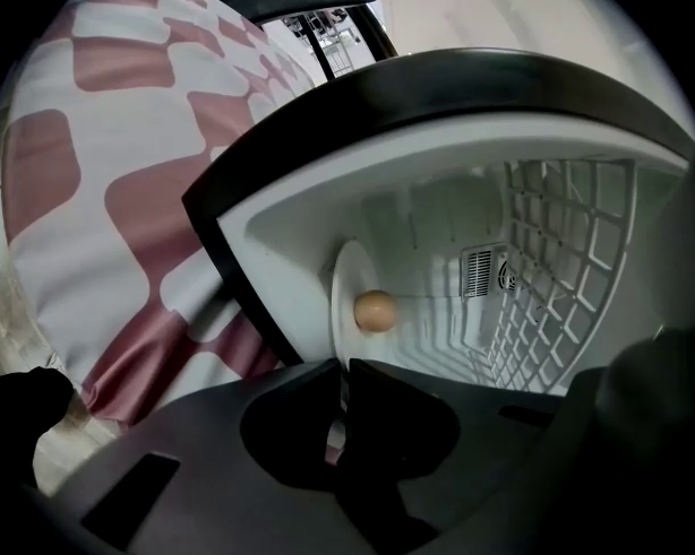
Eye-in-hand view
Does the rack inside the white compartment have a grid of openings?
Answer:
Yes, the rack has a grid of openings.
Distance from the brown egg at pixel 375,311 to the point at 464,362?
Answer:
31.1 cm
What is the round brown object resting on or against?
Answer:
A white plate
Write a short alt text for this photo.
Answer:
A gripper's camera looks into an open white compartment beside a red and white patterned cloth.
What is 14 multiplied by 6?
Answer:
14 multiplied by 6 is 84.
